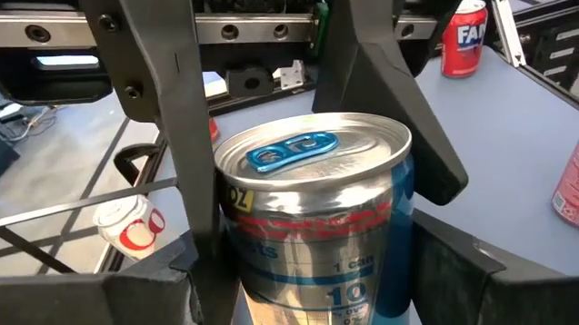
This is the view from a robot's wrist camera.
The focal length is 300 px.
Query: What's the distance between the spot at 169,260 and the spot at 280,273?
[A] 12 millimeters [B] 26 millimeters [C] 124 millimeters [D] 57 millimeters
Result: [B] 26 millimeters
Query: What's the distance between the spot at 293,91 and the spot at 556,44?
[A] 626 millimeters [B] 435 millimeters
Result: [A] 626 millimeters
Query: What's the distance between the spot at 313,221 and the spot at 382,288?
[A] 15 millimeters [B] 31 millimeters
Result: [B] 31 millimeters
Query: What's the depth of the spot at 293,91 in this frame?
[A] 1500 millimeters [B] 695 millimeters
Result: [B] 695 millimeters
